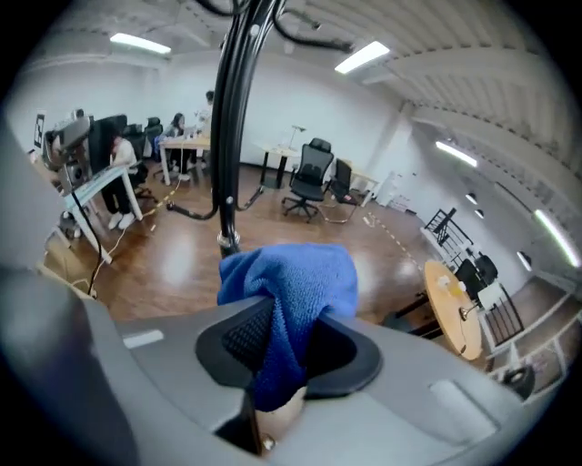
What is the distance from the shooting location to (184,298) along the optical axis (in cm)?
92.5

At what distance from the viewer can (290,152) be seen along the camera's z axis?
7.577 feet

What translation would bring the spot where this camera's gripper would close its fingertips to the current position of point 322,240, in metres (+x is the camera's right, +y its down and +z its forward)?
(0.427, 0.111, 1.795)

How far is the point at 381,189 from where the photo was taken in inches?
145.86

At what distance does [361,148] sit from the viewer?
3012 millimetres

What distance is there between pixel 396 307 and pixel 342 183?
1836 mm

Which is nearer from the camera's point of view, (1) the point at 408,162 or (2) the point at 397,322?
(2) the point at 397,322

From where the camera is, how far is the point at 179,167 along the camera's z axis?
1.973m

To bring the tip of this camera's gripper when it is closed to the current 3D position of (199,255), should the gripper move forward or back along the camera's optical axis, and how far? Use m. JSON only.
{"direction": "forward", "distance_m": 1.151}

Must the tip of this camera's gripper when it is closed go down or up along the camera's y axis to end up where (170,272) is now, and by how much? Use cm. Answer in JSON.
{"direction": "down", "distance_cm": 36.3}

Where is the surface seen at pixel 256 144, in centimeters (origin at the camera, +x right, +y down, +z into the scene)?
(-62.9, -149.6, 215.7)

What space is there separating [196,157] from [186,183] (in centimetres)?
106.6

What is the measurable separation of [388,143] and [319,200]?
9.281 ft

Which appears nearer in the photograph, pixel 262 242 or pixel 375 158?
pixel 262 242

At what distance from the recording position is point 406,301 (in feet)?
4.609

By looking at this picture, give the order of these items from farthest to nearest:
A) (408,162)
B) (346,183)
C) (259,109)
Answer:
(408,162) → (259,109) → (346,183)

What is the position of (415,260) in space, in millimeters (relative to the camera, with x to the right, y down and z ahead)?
(2452, 634, 2172)

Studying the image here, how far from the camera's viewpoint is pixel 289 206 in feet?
7.636

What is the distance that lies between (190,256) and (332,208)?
8.032 ft

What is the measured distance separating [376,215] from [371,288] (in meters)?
2.329

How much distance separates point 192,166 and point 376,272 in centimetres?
396.7

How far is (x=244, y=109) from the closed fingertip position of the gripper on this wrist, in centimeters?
25.1

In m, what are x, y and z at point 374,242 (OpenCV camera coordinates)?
(1.447, 0.239, 2.220)

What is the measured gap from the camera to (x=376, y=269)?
1738 millimetres

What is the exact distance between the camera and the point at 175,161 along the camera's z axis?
1.886 m

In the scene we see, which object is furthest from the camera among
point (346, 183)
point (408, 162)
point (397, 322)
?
point (408, 162)

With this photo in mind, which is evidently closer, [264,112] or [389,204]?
[264,112]
